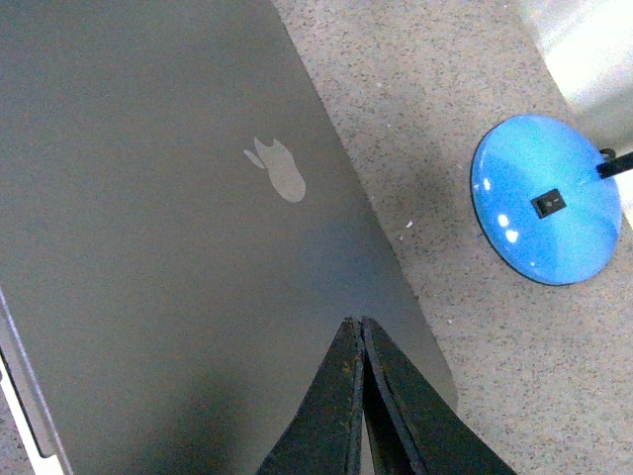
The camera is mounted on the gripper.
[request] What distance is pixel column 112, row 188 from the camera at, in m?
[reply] 0.108 metres
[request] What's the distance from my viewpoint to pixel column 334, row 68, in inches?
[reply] 11.4 inches
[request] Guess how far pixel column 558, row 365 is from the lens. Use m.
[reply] 0.291 metres
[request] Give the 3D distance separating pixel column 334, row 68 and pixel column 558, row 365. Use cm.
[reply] 27.7 centimetres
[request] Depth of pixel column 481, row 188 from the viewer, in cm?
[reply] 29.6 centimetres
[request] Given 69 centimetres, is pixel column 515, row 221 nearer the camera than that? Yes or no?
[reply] Yes
